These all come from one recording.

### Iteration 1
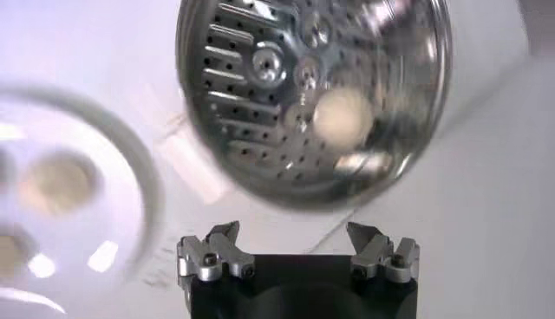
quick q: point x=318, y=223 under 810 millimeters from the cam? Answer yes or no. yes
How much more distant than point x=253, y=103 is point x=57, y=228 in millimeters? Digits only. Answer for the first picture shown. 85

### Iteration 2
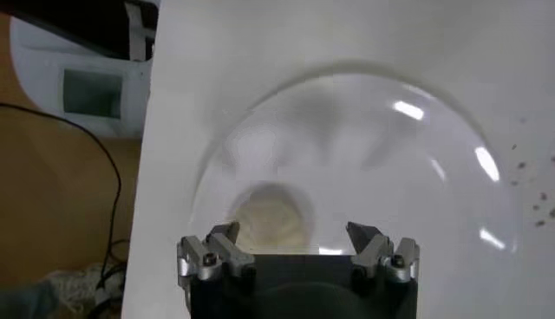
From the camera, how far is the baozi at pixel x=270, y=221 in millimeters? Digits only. 260

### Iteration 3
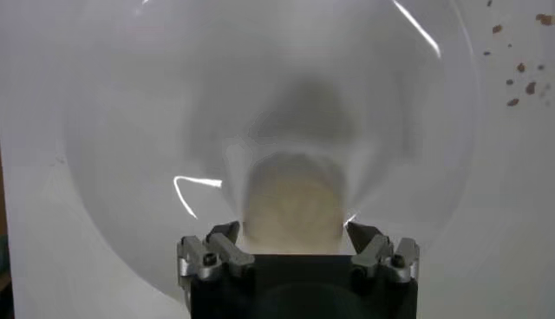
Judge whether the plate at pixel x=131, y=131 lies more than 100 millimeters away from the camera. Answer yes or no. yes
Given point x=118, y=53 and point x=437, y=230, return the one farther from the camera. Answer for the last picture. point x=437, y=230
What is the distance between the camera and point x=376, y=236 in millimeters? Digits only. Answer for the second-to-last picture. 185
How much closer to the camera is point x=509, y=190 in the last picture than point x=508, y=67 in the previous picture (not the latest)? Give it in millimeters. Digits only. 46
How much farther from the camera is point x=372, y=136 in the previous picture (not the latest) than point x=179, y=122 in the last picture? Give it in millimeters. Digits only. 65
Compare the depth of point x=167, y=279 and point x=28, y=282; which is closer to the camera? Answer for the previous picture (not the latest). point x=167, y=279
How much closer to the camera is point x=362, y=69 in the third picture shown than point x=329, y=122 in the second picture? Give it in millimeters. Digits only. 60
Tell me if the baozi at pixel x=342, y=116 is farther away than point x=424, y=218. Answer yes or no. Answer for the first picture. no
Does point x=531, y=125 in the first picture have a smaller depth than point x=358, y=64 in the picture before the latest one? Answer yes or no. no
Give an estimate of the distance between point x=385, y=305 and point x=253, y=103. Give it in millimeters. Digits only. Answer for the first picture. 258
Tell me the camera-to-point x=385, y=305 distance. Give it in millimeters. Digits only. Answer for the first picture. 129
